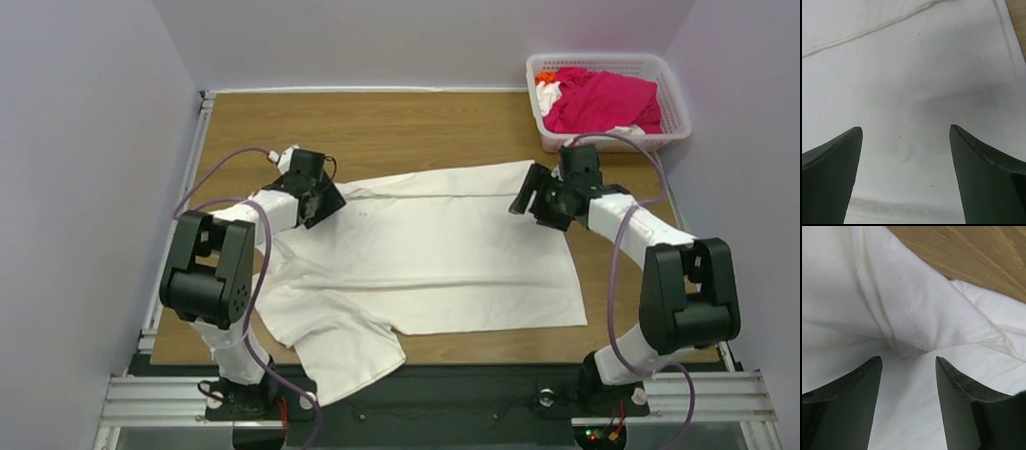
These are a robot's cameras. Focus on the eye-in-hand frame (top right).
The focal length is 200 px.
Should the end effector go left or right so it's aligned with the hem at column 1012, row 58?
The answer is right.
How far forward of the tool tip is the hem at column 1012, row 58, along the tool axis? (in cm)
Looks like 3.8 centimeters.
